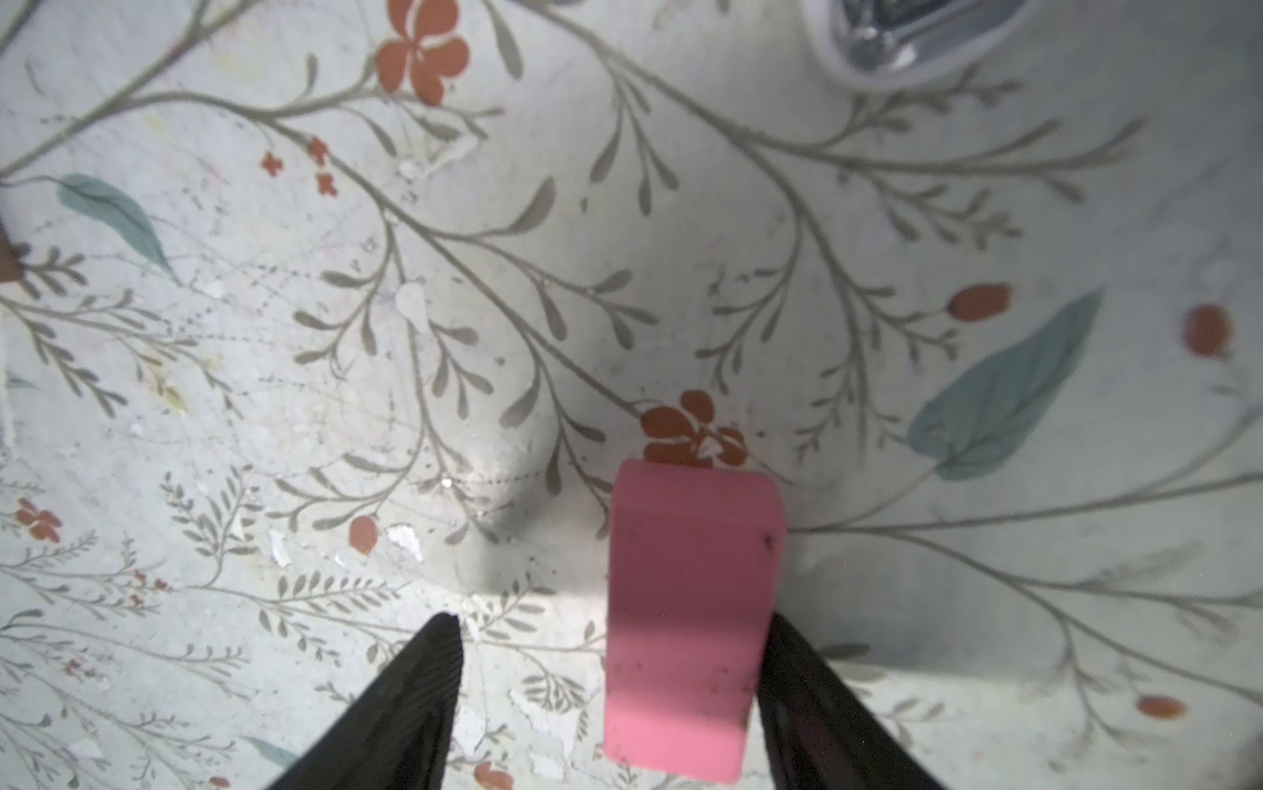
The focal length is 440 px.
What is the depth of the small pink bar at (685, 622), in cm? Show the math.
Physical span ≈ 2.8 cm
Opposite edges: (608, 614), (767, 631)
Span in the image = √((767 − 608)² + (631 − 614)²) = 160 px
Depth = focal length × physical span / span in the image = 440 × 2.8 / 160 = 7.7 cm
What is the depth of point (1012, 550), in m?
0.080
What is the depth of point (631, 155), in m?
0.070
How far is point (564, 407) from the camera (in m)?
0.086
